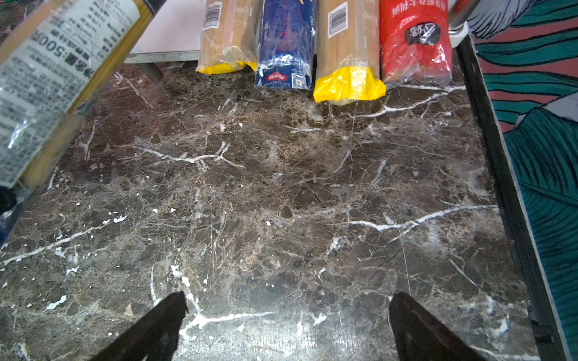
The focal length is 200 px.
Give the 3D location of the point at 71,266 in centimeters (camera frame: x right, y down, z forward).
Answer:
(-32.5, 12.1, 29.6)

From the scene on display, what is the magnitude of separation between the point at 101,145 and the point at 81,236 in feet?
0.463

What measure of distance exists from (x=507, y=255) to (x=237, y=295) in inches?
14.10

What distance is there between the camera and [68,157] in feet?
1.119

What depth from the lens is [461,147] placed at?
302 millimetres

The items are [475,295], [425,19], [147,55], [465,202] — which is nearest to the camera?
[425,19]

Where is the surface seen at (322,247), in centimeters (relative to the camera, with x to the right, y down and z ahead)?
(4.6, 8.8, 28.1)

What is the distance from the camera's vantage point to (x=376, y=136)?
1.036 ft

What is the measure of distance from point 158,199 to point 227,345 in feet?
0.719

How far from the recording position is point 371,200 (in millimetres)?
292

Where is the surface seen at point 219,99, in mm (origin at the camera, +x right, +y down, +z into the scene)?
(-119, -128, 350)

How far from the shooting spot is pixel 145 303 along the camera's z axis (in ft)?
0.907

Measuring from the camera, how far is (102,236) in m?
0.304

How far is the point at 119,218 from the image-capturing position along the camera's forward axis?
0.309 metres

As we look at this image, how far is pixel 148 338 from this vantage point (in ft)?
0.230

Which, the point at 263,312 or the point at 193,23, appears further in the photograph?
the point at 193,23

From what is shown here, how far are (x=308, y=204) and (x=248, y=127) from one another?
0.153m

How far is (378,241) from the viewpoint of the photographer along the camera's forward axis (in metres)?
0.278

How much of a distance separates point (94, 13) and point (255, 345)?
1.163ft

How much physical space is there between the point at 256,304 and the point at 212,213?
13.4 cm

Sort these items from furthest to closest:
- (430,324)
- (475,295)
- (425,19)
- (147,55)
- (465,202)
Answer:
(147,55)
(465,202)
(475,295)
(425,19)
(430,324)

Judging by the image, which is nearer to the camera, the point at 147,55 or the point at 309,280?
the point at 309,280
